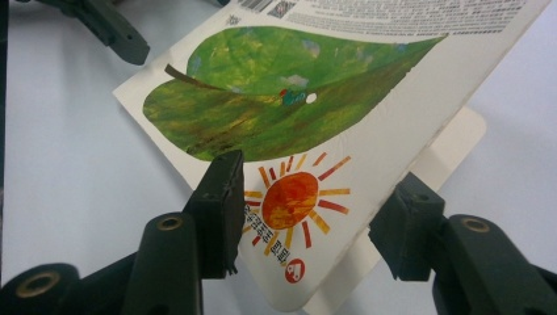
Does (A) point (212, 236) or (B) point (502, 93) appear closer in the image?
(A) point (212, 236)

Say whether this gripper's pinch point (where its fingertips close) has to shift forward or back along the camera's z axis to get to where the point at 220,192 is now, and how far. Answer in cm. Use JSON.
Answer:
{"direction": "back", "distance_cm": 3.6}

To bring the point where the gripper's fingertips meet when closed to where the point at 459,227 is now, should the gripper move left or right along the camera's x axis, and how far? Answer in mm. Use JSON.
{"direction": "right", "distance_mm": 33}

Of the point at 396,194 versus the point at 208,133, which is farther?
the point at 208,133

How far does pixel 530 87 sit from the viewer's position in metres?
0.173

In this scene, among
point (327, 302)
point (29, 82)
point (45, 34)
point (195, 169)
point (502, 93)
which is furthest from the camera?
point (45, 34)

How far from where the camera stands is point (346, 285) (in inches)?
5.12

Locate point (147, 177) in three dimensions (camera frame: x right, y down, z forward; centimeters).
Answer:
(-7.6, 1.2, 16.7)

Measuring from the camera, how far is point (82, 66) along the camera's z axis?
0.724ft

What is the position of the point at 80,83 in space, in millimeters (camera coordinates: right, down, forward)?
(-147, -55, 211)

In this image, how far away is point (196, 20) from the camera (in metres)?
0.235

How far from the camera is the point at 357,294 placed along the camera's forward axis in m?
0.128

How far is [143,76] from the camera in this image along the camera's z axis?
0.200 metres

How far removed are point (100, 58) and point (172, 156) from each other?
0.127 m

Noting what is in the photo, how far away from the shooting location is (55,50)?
0.233 metres

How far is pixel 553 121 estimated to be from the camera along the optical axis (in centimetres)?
16.1

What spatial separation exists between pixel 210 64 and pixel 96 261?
0.439 ft

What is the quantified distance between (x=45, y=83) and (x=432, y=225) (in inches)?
10.59

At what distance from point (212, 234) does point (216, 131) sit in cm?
9.9

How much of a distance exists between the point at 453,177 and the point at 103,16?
211 mm

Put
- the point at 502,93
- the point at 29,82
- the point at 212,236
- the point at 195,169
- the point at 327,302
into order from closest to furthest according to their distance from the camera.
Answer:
the point at 212,236 → the point at 327,302 → the point at 195,169 → the point at 502,93 → the point at 29,82

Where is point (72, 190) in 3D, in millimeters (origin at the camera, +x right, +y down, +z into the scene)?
(-121, 20, 167)

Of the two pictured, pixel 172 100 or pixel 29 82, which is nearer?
pixel 172 100

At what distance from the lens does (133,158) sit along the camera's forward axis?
175 millimetres

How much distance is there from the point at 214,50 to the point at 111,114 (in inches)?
3.28

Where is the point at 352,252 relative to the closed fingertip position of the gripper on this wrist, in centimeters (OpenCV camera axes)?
(2.7, 3.9, 2.5)

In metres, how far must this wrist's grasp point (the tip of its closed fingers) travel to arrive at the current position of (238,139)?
0.052
